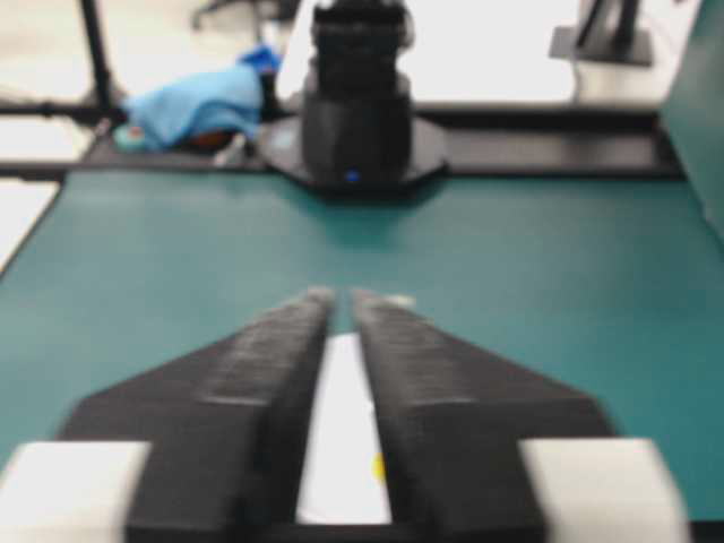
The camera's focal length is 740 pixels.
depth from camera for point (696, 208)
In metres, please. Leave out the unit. 0.773
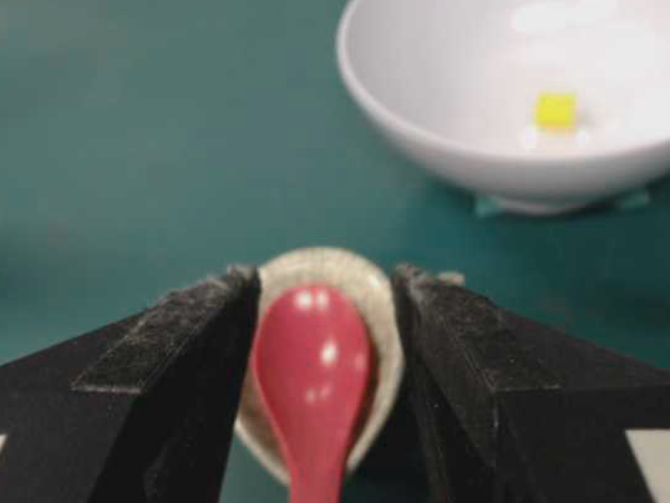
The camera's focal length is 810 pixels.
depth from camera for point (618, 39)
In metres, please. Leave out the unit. 0.344
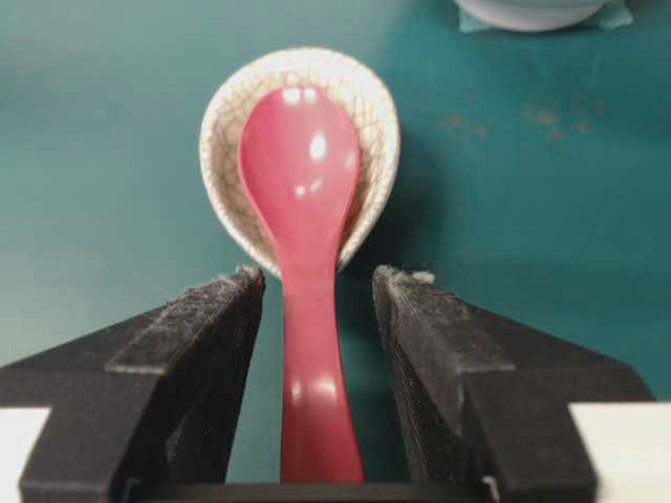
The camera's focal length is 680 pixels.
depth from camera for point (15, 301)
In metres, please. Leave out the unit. 0.213
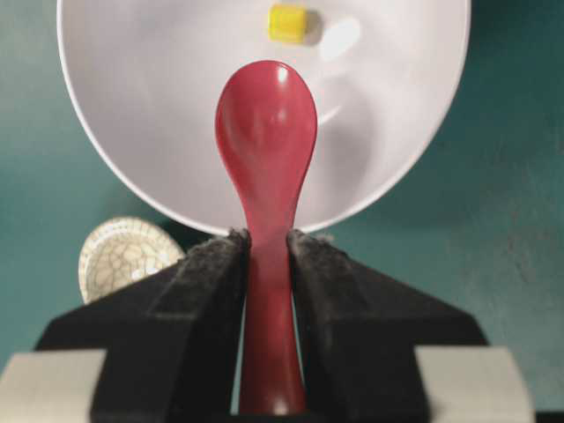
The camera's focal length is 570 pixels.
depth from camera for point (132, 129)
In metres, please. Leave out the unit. 0.233
